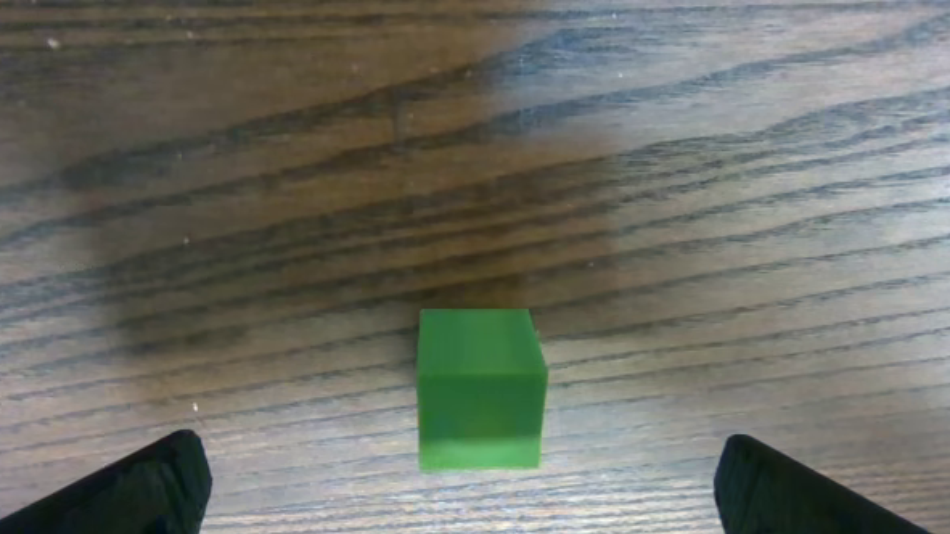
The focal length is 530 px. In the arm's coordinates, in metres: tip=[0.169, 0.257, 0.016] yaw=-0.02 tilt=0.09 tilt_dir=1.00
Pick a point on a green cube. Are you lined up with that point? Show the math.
Green cube: pixel (481, 391)
Going straight down, the gripper lands at: (462, 428)
Gap right in the picture ≈ 0.004 m
Gap up in the picture ≈ 0.008 m
Picture right, in the arm's axes = (cos(yaw), sin(yaw)) = (cos(-0.02), sin(-0.02)) = (1.000, -0.020)
Picture up, in the arm's axes = (-sin(yaw), cos(yaw)) = (0.020, 1.000)
Move = gap right × picture right + gap up × picture up = 0.004 × (1.000, -0.020) + 0.008 × (0.020, 1.000) = (0.004, 0.008) m
Goal = tip + move = (0.169, 0.257) + (0.004, 0.008) = (0.173, 0.265) m
Distance to move = √(0.004² + 0.008²) = 0.009 m
Lined up (within 0.02 m)? 0.009 < 0.02, so yes
